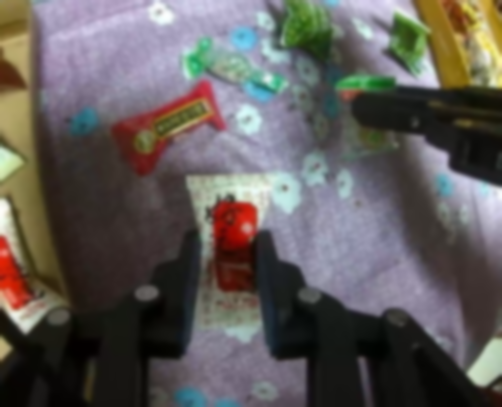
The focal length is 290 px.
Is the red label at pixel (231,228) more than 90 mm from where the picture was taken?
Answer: Yes
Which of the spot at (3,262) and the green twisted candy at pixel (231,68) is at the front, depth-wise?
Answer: The spot at (3,262)
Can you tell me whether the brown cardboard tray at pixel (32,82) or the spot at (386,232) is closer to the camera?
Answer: The brown cardboard tray at pixel (32,82)
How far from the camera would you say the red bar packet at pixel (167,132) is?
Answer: About 158 mm
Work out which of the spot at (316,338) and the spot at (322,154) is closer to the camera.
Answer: The spot at (316,338)
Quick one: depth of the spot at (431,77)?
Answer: About 254 mm
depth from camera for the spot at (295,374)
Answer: About 173 mm
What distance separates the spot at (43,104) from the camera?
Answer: About 145 mm
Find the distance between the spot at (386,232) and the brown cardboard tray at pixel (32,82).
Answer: About 270 mm
